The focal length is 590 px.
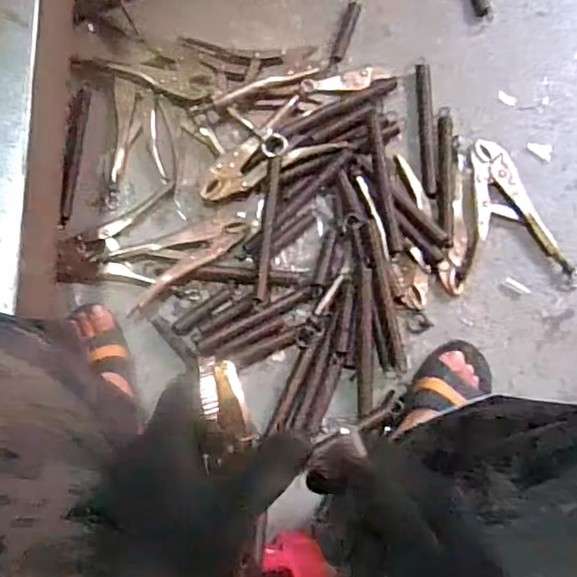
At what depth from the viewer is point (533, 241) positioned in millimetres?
925

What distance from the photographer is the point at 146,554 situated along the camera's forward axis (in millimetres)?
343

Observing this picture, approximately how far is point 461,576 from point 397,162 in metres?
0.61

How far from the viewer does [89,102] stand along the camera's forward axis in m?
0.85

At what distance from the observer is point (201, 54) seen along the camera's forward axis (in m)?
0.88

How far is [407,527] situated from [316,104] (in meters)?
0.63

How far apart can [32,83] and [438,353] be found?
62.5 centimetres

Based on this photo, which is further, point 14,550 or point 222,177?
point 222,177

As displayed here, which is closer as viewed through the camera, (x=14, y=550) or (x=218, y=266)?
(x=14, y=550)

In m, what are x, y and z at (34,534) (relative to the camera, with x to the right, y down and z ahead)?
(-0.145, 0.141, 0.311)

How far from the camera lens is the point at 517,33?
1.00m

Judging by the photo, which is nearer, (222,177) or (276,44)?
(222,177)

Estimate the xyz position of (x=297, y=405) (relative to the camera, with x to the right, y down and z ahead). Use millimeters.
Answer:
(7, 162, 826)

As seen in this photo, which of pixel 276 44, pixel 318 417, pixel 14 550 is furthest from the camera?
pixel 276 44

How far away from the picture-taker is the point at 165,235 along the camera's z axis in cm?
83.2

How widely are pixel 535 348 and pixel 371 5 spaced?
559mm

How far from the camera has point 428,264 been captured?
0.88m

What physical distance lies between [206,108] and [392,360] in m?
0.44

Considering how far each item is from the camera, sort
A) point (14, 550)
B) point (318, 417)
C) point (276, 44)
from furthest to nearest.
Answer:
point (276, 44)
point (318, 417)
point (14, 550)

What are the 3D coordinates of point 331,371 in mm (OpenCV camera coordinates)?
(52, 115, 835)

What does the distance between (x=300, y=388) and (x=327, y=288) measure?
0.14m

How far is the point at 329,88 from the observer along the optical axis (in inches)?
35.51

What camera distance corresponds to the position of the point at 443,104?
0.94m
